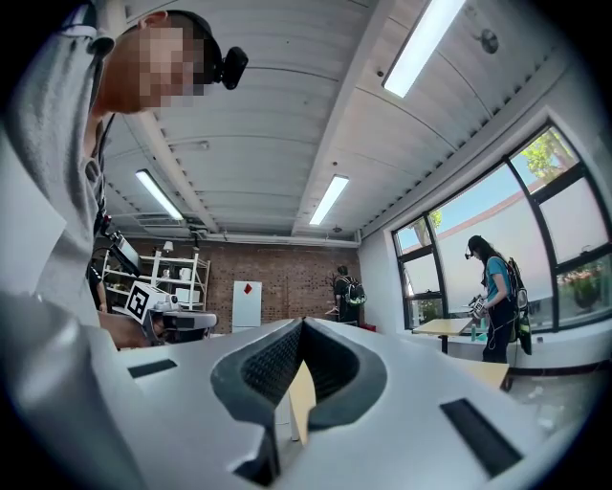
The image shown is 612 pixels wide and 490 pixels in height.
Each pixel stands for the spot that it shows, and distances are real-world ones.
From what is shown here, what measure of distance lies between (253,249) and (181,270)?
1665 mm

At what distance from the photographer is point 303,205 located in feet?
7.65

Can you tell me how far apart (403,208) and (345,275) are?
5.648 ft

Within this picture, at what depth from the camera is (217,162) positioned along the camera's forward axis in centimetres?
158.1

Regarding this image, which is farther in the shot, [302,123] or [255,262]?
[255,262]

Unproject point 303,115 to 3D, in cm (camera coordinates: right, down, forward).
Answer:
(-2.0, -132.4, 114.9)

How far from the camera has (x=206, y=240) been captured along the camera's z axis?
3.16 meters

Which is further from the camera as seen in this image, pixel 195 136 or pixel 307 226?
pixel 307 226

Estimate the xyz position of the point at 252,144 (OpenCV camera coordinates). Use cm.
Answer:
(-61.5, -120.8, 142.0)

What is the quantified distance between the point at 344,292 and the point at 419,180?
90.55 inches

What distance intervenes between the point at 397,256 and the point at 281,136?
3.13 metres

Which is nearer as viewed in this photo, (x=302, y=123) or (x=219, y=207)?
(x=302, y=123)

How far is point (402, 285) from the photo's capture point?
269.5 cm

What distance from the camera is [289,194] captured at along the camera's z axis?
7.700 ft

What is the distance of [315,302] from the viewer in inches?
131.23

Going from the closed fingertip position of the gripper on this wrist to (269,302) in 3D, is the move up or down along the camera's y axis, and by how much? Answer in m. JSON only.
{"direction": "down", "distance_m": 1.205}

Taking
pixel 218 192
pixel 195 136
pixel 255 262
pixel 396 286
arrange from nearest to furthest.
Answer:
pixel 195 136 → pixel 218 192 → pixel 396 286 → pixel 255 262

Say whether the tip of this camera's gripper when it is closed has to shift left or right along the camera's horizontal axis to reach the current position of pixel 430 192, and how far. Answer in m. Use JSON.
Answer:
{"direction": "right", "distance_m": 2.072}

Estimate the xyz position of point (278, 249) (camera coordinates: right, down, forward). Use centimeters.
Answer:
(-66.5, 4.8, 352.7)

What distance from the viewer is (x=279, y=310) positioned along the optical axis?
10.179 ft

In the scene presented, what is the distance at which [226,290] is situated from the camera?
2.95 meters

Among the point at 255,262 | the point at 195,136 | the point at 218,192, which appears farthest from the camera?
the point at 255,262

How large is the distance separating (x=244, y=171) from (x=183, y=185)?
1.00 metres

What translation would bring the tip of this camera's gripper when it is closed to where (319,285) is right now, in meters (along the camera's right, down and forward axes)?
(0.358, 0.894, 3.384)

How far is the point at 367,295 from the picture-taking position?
135.47 inches

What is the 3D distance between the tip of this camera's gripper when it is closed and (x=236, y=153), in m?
2.04

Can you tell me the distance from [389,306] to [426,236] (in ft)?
5.25
